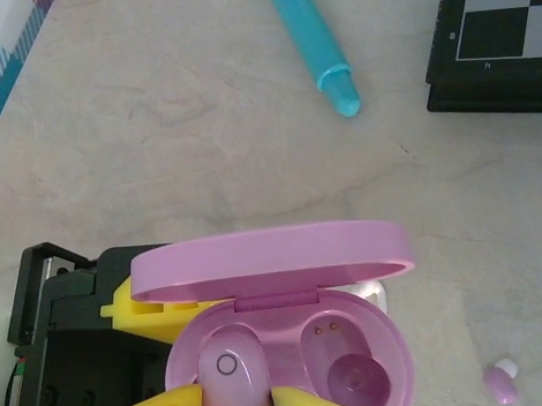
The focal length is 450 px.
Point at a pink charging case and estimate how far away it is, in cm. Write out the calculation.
Pixel: (285, 331)
Opposite edges: (167, 364), (395, 326)
Apparent size = √((395 − 167)² + (364 − 326)²) = 231 px
Physical size ≈ 5.6 cm
Distance from the camera = focal length × physical size ÷ apparent size = 450 × 5.6 ÷ 231 = 10.9 cm
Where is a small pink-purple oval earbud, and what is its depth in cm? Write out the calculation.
Pixel: (233, 377)
Opposite edges: (203, 393), (269, 380)
Apparent size = √((269 − 203)² + (393 − 380)²) = 67 px
Physical size ≈ 1.3 cm
Distance from the camera = focal length × physical size ÷ apparent size = 450 × 1.3 ÷ 67 = 8.7 cm
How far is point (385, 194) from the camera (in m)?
0.358
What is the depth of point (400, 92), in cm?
37.6
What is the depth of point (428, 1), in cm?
39.0
